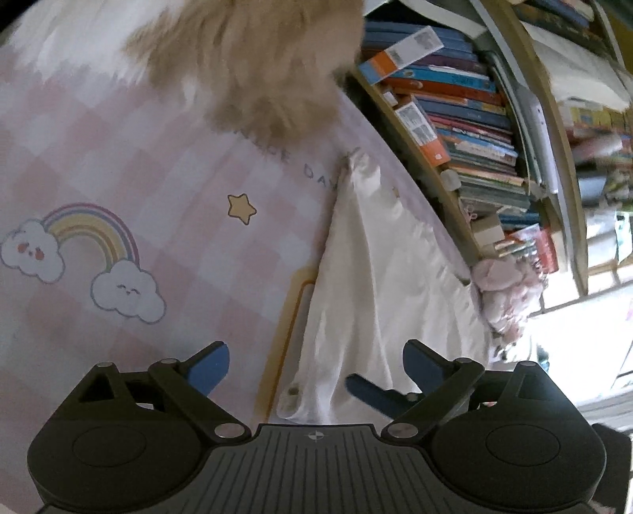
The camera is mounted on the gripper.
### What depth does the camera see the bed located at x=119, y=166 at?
136 mm

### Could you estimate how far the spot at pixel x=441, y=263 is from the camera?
454 mm

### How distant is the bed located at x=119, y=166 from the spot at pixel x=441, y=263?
451 mm

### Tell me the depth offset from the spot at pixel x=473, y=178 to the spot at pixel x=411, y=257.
-202 mm

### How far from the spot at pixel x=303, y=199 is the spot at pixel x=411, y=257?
186 mm

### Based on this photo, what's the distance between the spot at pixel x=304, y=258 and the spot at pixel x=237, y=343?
92 mm

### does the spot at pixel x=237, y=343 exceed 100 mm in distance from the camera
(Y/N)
Y

